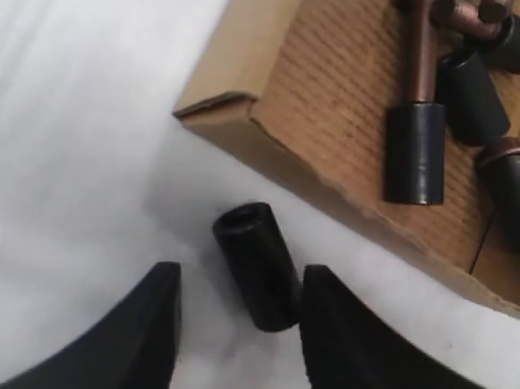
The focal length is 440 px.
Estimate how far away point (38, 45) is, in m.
0.11
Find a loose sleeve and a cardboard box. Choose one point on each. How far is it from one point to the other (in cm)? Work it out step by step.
Loose sleeve: at (258, 264), depth ~ 11.7 cm
Cardboard box: at (244, 107), depth ~ 9.1 cm
Gap in the image plane ~ 3.8 cm
Depth gap = 11.7 - 9.1 = 2.6 cm
Straight-line distance = sqrt(gap in the image plane**2 + depth gap**2) = sqrt(3.8**2 + 2.6**2) = 4.6 cm
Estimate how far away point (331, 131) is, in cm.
14.7
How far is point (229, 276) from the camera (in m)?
0.13
